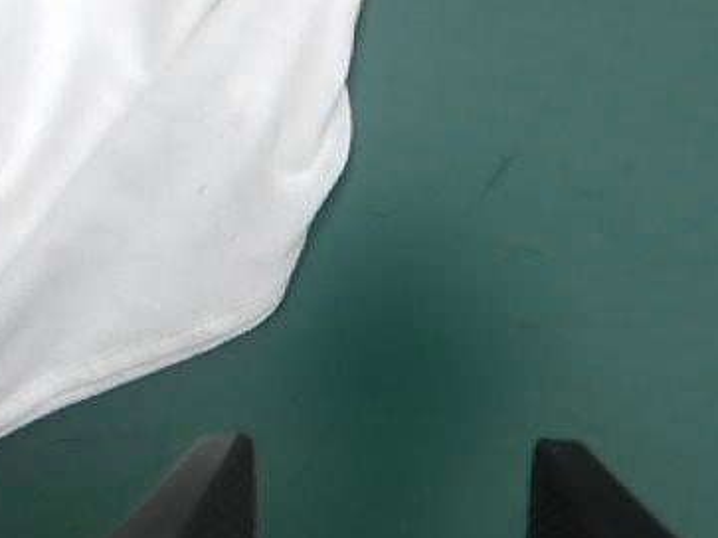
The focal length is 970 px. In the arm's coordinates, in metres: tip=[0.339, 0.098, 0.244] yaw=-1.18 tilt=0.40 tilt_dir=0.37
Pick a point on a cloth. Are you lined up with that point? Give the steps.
Cloth: pixel (50, 48)
Spot straight below the gripper: (376, 383)
Gap right in the image ≈ -0.090 m
Gap up in the image ≈ 0.090 m
Image right, in the arm's axes = (cos(yaw), sin(yaw)) = (cos(-1.18), sin(-1.18)) = (0.381, -0.925)
Image up, in the arm's axes = (-sin(yaw), cos(yaw)) = (0.925, 0.381)
Move = gap right × image right + gap up × image up = -0.090 × (0.381, -0.925) + 0.090 × (0.925, 0.381) = (0.049, 0.118) m
New position = tip + move = (0.339, 0.098) + (0.049, 0.118) = (0.388, 0.216) m
Distance to move = √(0.049² + 0.118²) = 0.128 m
Lined up (within 0.02 m)? 0.128 ≥ 0.02, so no
